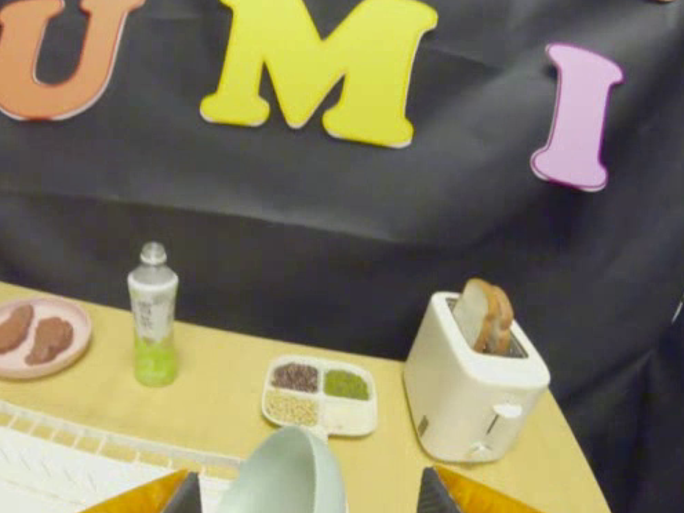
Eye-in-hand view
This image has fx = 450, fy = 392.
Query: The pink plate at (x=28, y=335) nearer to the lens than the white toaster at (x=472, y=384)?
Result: no
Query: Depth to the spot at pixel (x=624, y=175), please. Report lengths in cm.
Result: 71.3 cm
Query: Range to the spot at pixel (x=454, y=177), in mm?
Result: 713 mm
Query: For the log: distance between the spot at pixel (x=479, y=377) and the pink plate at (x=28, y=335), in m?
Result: 0.637 m
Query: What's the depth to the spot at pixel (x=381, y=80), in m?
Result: 0.655 m
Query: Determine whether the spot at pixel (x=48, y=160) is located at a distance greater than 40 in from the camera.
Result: no
